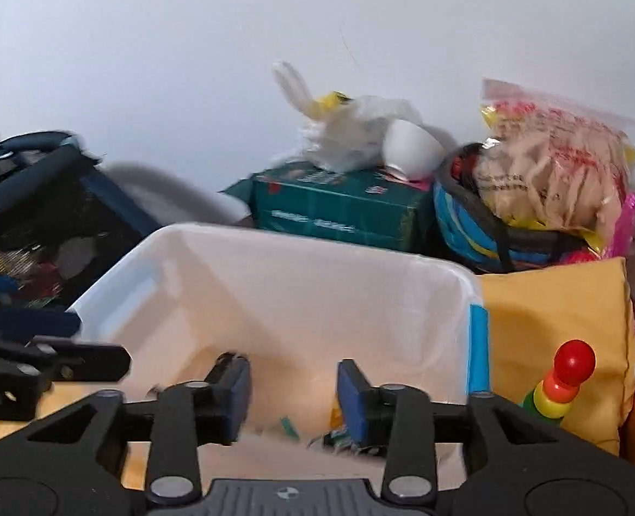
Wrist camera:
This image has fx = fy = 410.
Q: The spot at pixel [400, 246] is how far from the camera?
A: 0.528m
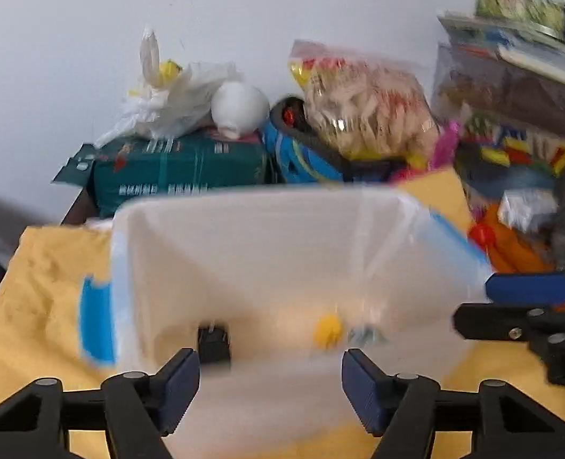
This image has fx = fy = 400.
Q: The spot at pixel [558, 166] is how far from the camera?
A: 0.538m
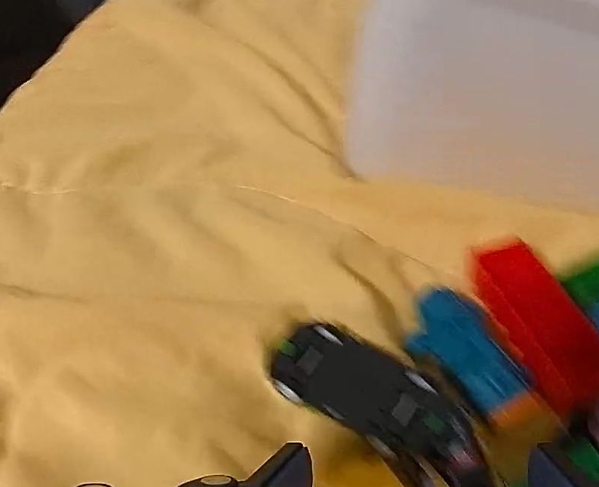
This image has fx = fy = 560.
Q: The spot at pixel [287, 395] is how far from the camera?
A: 0.182m
